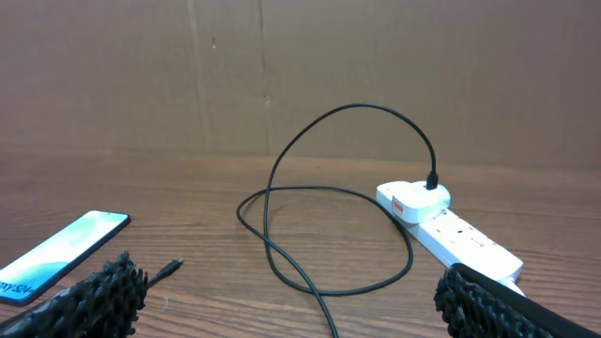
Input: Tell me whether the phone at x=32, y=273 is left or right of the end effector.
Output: Left, no doubt.
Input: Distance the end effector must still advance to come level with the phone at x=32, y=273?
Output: Something like 7.5 inches.
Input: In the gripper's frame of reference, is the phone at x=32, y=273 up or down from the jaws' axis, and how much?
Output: Go 7.2 inches down.
